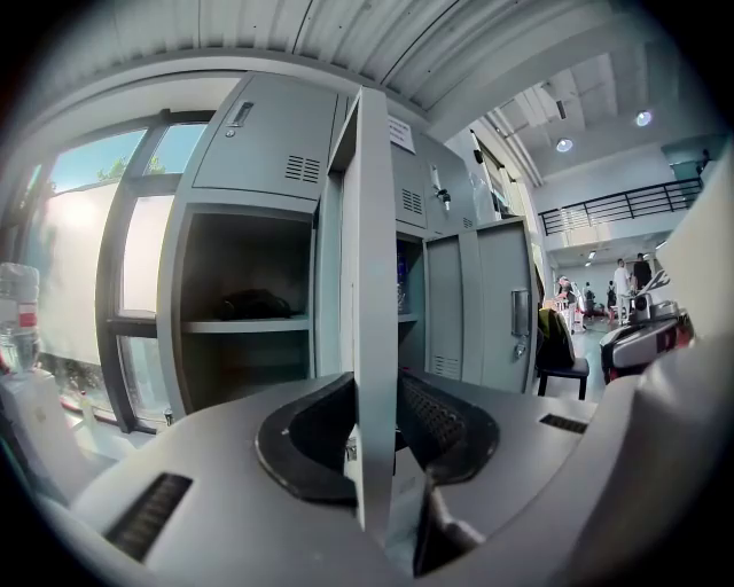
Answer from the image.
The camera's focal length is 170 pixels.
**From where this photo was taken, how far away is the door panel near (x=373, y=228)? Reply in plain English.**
3.6 inches, roughly.

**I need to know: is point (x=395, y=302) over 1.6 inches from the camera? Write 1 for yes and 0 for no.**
1

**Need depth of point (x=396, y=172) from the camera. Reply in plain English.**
I'd say 16.6 inches.

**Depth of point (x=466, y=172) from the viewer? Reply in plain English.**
I'd estimate 25.1 inches.

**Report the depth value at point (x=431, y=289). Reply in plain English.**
I'd say 17.7 inches.

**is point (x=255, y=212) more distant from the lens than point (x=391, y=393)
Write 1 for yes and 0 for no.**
1

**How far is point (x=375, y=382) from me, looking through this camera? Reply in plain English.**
3.4 inches or so.

